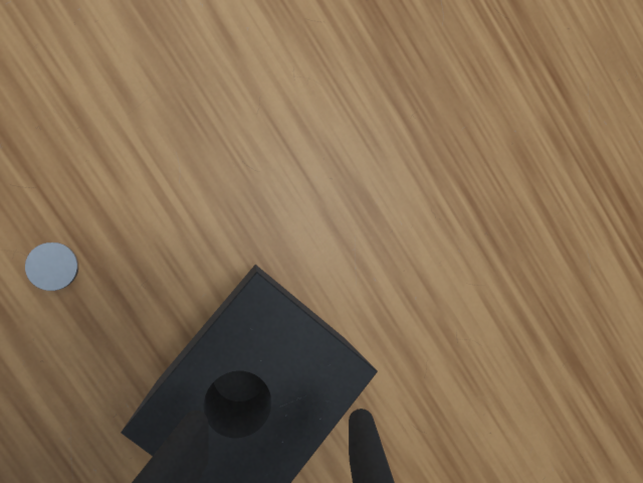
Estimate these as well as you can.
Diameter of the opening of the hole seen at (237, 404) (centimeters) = 2
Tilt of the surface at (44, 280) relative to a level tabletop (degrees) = 0
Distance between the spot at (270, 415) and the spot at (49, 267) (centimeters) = 12
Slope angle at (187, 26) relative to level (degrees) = 0
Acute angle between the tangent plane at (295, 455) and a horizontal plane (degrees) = 0
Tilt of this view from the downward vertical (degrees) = 9
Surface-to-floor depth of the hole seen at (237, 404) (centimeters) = 3
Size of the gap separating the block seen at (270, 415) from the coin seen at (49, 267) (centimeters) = 6
